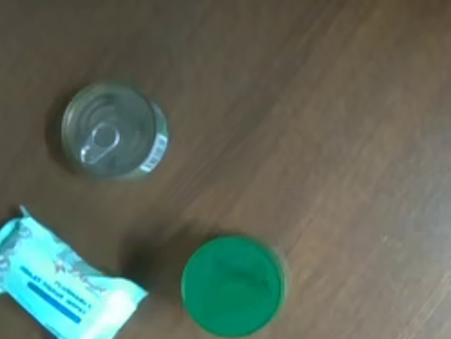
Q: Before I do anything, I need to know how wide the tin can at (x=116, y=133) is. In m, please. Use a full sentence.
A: The breadth of the tin can at (x=116, y=133) is about 0.080 m.
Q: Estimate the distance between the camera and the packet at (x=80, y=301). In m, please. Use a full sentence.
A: From the lens, the packet at (x=80, y=301) is about 0.436 m away.
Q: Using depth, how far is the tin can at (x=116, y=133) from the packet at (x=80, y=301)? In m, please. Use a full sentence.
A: As the crow flies, the tin can at (x=116, y=133) to the packet at (x=80, y=301) is 0.129 m.
